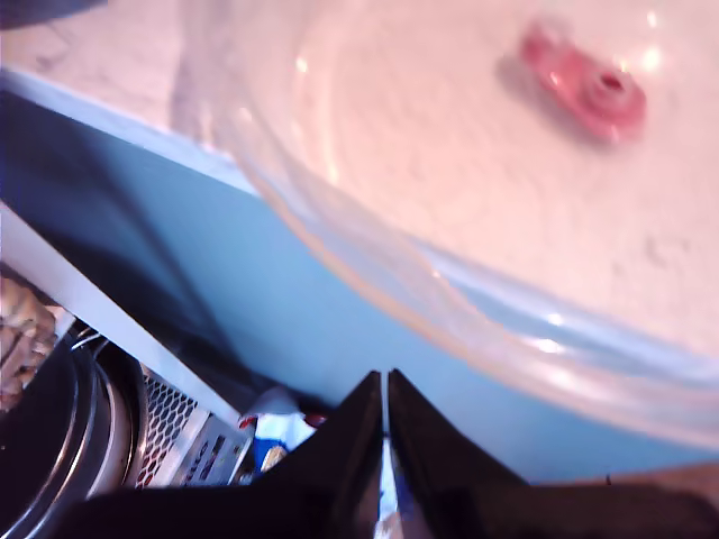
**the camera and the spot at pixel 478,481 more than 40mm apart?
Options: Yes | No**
Yes

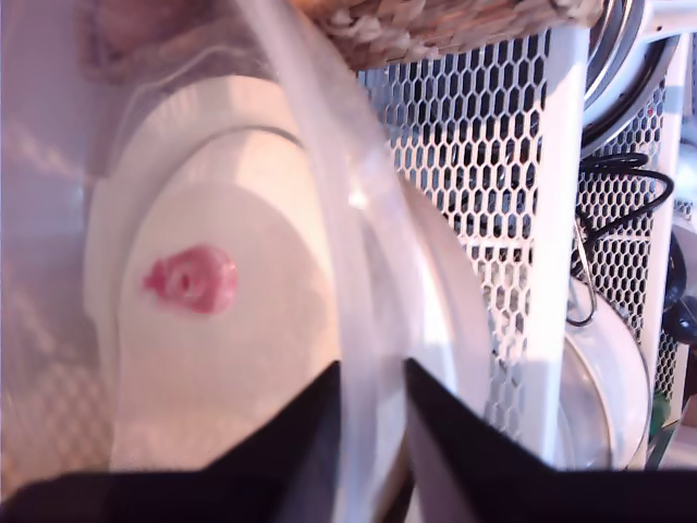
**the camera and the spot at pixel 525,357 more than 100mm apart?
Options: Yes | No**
Yes

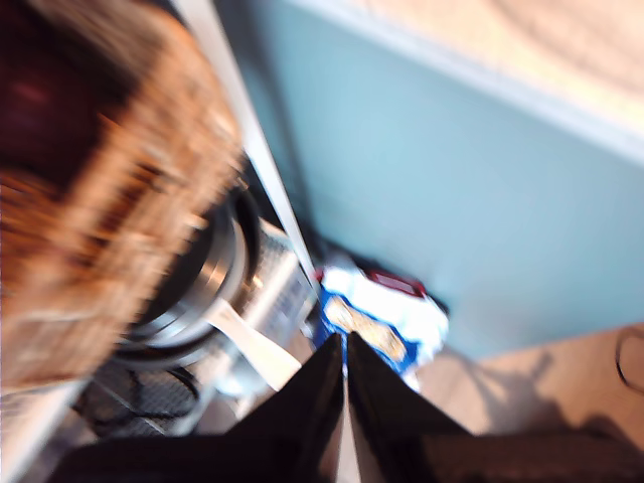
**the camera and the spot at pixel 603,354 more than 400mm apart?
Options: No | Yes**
Yes

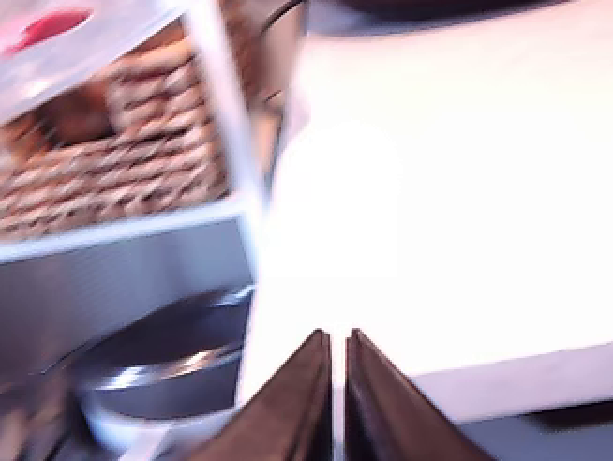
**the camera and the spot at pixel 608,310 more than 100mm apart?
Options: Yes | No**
Yes

